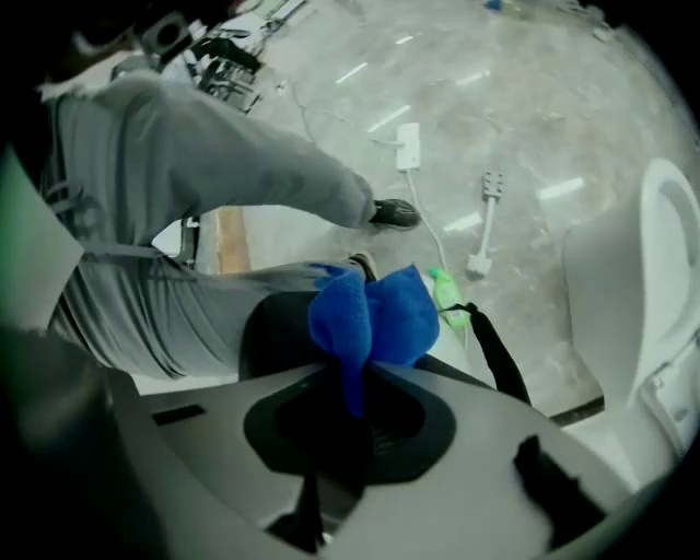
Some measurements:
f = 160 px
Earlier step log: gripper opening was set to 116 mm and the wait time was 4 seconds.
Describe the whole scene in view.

A fisheye view looks down at a shiny grey floor where white power strips and cords are lying. A person in grey trousers and dark shoes stands on the left, and a blue cloth sits near the middle by the dark gripper. A rounded white object stands on the right, and a bright green item lies near the cloth.

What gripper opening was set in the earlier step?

116 mm

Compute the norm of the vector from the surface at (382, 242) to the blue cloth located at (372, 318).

55.5 cm

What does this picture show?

It shows a gripper's view of a blue cloth, with a person's legs in grey trousers and a shiny floor with white power cords beyond it.

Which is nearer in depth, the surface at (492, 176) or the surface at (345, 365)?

the surface at (345, 365)

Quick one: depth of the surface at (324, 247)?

74.8 cm

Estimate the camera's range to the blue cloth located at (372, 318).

10.8 cm

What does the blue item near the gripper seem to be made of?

It seems to be made of soft fabric.

